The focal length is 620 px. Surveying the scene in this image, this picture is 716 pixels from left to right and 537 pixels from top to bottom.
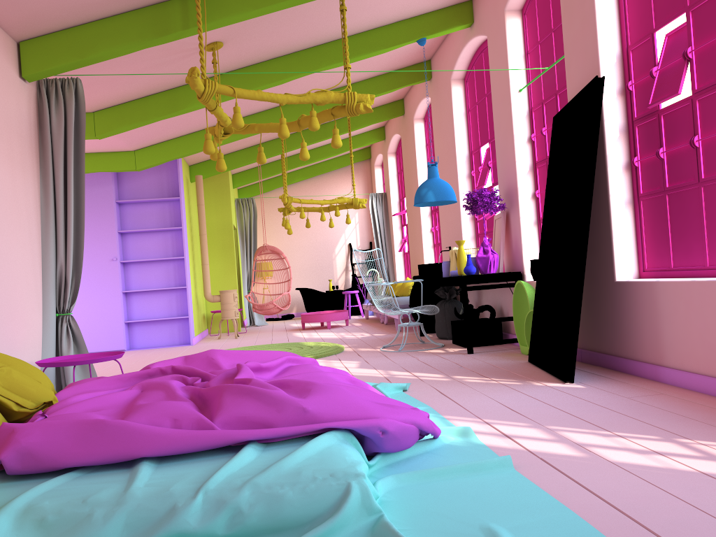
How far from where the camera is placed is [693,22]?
405 centimetres

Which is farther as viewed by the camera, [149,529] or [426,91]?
[426,91]

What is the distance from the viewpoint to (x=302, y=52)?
7.22 metres

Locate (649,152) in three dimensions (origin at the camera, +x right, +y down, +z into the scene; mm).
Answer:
(2168, -913, 4606)

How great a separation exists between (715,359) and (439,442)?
1.89 metres

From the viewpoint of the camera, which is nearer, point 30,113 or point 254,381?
point 254,381

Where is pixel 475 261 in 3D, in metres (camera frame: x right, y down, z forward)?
(1.30, -0.16, 6.83)

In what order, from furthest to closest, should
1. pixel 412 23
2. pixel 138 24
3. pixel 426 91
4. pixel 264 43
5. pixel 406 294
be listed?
pixel 406 294 > pixel 426 91 > pixel 412 23 > pixel 264 43 > pixel 138 24

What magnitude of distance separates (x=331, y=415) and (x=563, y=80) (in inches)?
178

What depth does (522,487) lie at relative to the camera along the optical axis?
8.04ft

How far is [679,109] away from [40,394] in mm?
4291

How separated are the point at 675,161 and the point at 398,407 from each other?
9.33 ft

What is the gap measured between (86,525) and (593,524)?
5.47 feet

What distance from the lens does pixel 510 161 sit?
669cm

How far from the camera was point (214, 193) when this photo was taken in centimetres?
1199

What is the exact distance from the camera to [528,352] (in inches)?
237

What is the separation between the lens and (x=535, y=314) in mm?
5558

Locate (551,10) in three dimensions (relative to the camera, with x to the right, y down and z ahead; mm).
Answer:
(1863, -2551, 5974)

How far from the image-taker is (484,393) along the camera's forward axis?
172 inches

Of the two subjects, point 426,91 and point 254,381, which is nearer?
point 254,381

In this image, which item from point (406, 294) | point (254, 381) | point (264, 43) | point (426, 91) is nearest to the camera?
point (254, 381)

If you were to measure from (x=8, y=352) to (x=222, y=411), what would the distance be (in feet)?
8.53

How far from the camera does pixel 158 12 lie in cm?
504
